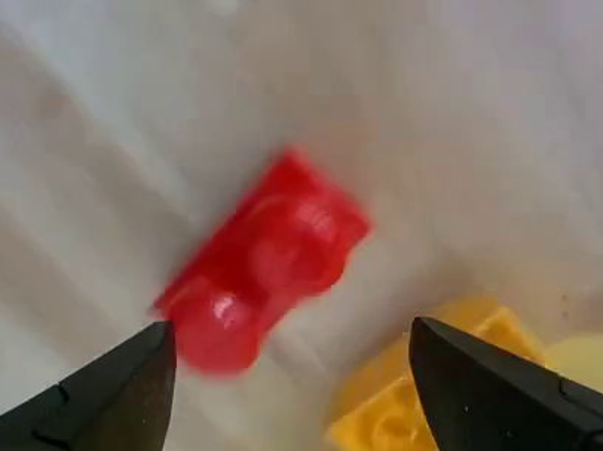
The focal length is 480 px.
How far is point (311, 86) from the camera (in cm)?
13.4
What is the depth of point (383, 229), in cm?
14.7
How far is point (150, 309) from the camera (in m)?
0.165
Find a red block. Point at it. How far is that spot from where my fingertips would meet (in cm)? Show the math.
Where the fingertips would meet: at (305, 349), depth ≈ 10.9 cm
Red block: at (268, 275), depth ≈ 13.1 cm
Ahead = object depth − fingertip depth = 13.1 − 10.9 = 2.2 cm
Right of the fingertips ≈ -0.8 cm
Down from the fingertips ≈ -1.6 cm
Distance = √(ahead² + right² + down²) = √(2.2² + (-0.8)² + (-1.6)²) = 2.8 cm
